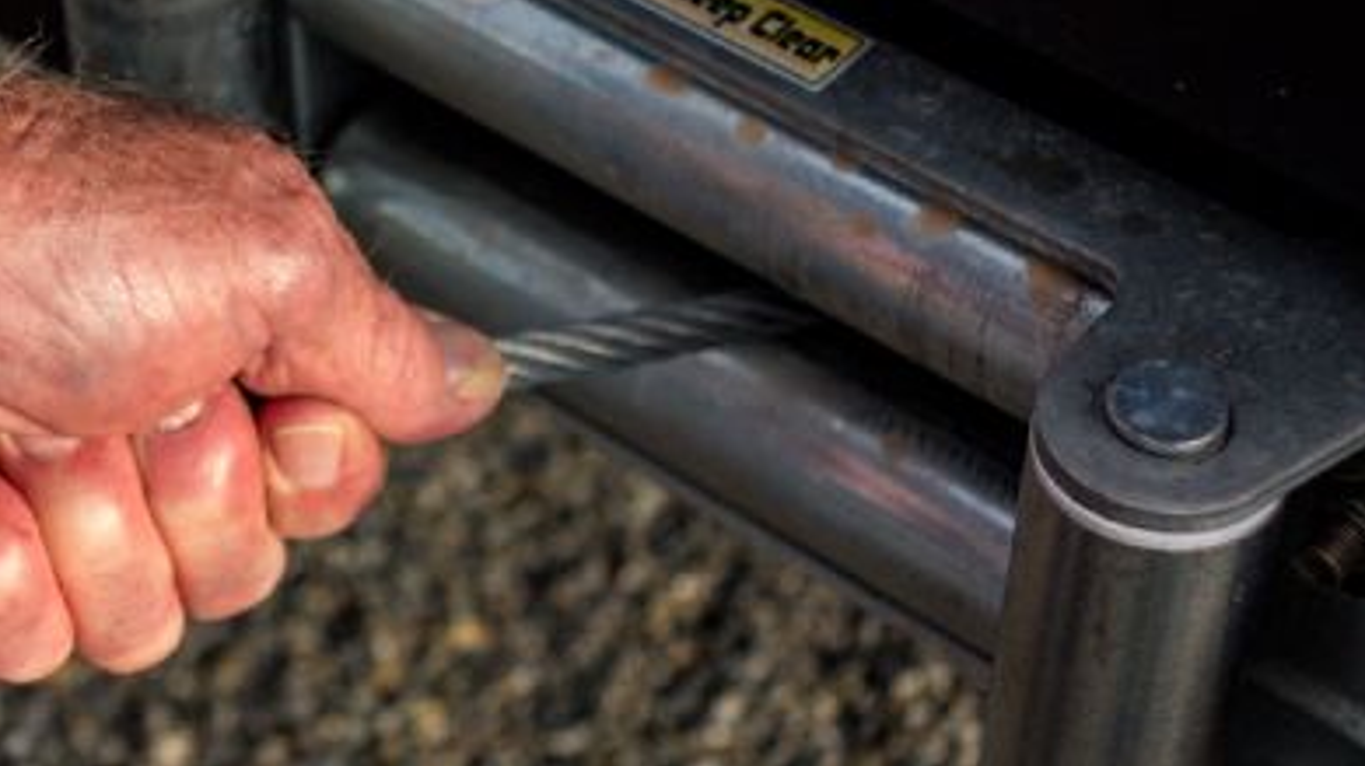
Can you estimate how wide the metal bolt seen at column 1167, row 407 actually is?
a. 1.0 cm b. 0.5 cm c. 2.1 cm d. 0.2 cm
c. 2.1 cm
